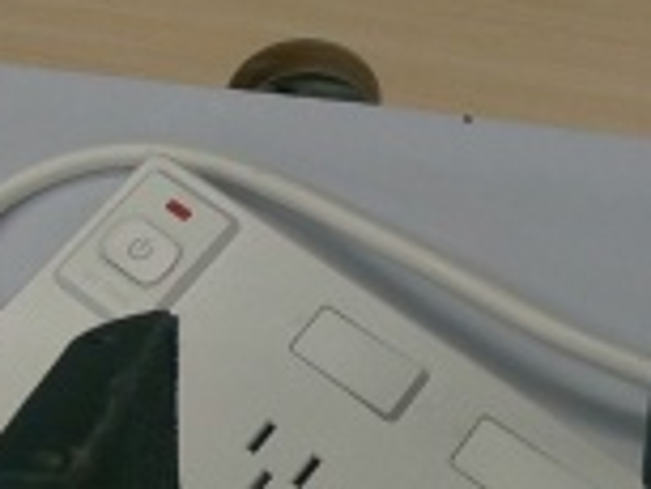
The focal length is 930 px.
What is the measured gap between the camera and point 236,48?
1.028 ft

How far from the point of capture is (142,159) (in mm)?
261

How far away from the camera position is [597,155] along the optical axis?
10.08 inches

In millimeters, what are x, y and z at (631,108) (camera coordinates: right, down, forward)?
(96, -42, 293)

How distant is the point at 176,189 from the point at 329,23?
0.112 metres

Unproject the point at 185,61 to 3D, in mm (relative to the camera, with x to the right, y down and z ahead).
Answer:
(-46, -60, 313)

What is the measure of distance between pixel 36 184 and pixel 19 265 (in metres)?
0.024

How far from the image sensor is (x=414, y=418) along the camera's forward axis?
0.652 ft

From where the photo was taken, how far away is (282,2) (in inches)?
12.64

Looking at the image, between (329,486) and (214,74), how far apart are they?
16.2cm

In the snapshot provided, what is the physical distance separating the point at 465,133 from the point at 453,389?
8.7cm

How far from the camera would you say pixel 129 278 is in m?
0.219

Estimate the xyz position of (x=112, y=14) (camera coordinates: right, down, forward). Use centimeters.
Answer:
(-7.3, -7.8, 32.4)

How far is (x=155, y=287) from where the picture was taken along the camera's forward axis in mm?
216

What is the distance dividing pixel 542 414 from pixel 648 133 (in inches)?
4.97

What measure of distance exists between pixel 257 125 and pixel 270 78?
4.5 centimetres

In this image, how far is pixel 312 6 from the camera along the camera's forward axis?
0.320 m

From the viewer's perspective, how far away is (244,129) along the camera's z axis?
10.57 inches
